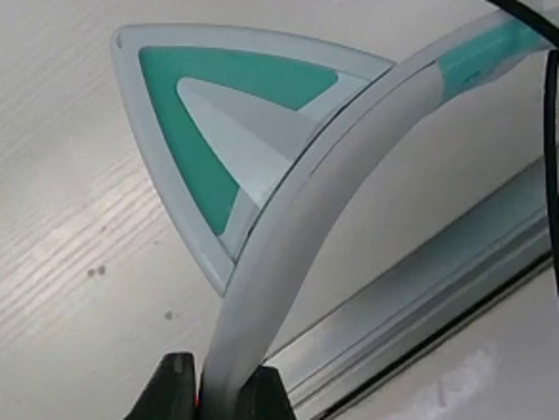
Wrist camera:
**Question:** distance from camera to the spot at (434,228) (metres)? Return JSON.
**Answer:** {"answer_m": 0.352}

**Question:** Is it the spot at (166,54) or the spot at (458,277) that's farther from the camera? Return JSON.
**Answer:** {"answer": "spot at (458,277)"}

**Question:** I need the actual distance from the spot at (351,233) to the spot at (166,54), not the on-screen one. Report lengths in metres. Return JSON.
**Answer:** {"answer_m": 0.224}

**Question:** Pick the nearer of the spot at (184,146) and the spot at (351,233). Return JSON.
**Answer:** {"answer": "spot at (184,146)"}

